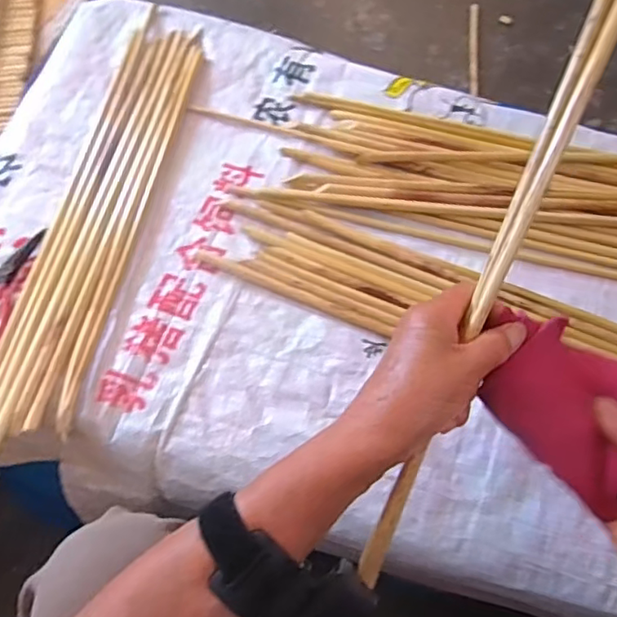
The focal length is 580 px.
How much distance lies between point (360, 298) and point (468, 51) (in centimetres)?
71.3

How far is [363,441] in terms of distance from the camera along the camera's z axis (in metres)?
0.293

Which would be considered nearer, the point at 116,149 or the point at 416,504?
the point at 416,504

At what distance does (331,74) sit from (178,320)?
314 millimetres

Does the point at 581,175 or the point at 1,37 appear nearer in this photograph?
the point at 581,175

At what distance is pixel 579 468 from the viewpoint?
0.331 m

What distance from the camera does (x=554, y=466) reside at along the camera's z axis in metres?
0.331

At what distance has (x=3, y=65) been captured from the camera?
706mm

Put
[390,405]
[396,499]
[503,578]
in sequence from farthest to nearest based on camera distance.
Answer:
[503,578] → [396,499] → [390,405]

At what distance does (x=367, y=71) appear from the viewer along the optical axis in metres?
0.625

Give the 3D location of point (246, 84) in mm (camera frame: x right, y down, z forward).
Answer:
(-63, -238, 634)

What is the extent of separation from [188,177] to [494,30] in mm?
743

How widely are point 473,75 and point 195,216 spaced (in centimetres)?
66.5

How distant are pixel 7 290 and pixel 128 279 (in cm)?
10.3

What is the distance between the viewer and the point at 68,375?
503mm

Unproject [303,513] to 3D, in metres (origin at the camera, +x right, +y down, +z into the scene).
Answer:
(-0.001, 0.102, 0.287)

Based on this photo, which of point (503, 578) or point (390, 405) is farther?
point (503, 578)

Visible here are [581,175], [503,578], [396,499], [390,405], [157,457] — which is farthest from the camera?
[581,175]

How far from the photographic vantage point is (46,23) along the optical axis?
2.442 feet

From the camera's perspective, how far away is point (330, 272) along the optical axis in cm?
53.5

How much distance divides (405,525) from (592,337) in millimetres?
228

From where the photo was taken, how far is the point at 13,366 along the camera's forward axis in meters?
0.504

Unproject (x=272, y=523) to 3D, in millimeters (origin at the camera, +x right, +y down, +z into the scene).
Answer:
(-17, 106, 285)
